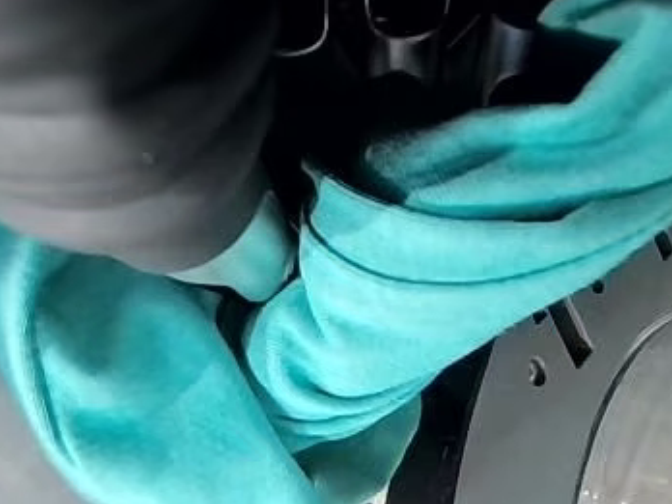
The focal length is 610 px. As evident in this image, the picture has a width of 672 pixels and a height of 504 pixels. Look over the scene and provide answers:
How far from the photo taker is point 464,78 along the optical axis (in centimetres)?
9.2

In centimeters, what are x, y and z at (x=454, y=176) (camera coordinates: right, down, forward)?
(1.6, -1.0, 8.6)

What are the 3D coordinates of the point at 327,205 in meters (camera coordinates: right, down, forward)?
(-0.001, -0.007, 0.089)

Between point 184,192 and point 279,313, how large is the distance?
0.090 ft

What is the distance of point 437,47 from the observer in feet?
0.303

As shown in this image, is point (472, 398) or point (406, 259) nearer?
point (406, 259)

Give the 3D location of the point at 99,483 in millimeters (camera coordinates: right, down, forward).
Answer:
(-40, 39, 100)

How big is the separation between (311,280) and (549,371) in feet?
0.436

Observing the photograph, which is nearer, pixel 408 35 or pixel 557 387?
pixel 408 35

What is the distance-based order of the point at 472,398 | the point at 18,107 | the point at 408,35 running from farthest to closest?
the point at 472,398, the point at 408,35, the point at 18,107

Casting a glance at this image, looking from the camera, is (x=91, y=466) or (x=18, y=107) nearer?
(x=18, y=107)

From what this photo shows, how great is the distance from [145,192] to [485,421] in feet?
0.445

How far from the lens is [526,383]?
7.50 inches

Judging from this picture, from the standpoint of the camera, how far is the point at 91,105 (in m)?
0.065

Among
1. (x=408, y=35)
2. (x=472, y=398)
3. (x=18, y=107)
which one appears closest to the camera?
(x=18, y=107)

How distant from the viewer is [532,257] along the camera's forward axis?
0.086m

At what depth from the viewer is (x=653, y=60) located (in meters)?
0.083

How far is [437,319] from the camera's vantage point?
9.0 cm

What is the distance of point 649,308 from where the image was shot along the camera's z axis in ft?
0.784

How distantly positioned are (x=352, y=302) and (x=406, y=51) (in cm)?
3.8

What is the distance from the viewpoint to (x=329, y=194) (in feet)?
0.290

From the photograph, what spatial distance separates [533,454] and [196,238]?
15.1 centimetres

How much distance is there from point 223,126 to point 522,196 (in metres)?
0.042
